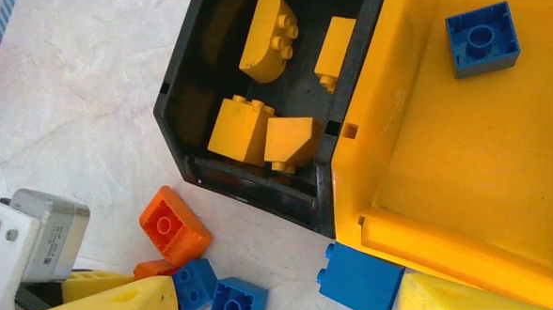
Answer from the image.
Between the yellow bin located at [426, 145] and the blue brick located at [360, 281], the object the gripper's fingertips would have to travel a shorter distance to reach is the blue brick.
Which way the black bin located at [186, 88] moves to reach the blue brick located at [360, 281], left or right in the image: right.
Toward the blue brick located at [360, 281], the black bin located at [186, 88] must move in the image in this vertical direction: down.
